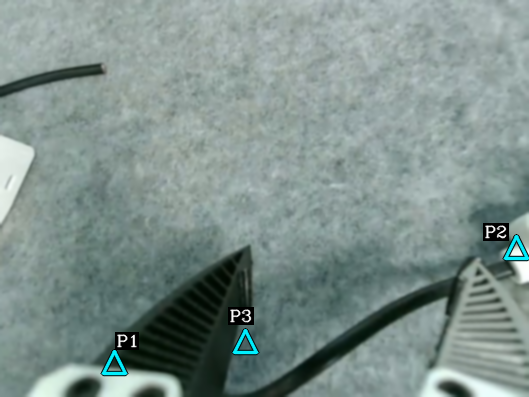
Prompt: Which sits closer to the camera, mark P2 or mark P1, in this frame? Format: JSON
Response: {"value": "mark P1"}

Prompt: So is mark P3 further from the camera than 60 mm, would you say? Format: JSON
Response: {"value": true}

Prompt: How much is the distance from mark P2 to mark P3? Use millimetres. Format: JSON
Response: {"value_mm": 100}

